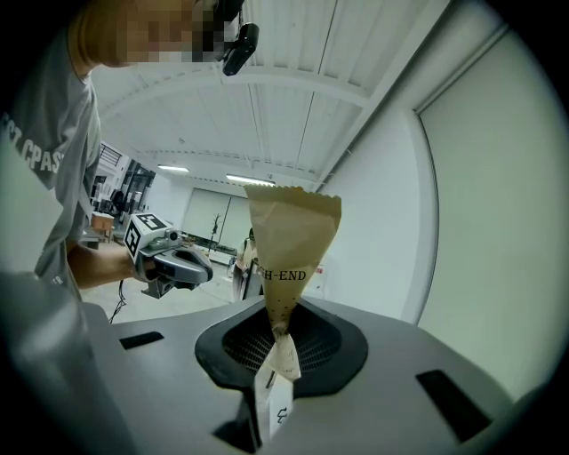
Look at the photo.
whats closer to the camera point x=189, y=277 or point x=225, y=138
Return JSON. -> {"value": "point x=189, y=277"}
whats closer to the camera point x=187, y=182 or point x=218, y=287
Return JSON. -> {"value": "point x=218, y=287"}
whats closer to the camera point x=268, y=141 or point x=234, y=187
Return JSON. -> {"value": "point x=268, y=141"}
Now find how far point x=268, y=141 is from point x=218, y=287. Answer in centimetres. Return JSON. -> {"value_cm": 300}
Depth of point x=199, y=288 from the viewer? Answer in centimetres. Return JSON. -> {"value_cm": 224}
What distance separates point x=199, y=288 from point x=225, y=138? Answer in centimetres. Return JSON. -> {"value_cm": 288}
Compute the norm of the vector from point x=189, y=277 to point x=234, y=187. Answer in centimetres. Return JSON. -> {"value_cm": 388}
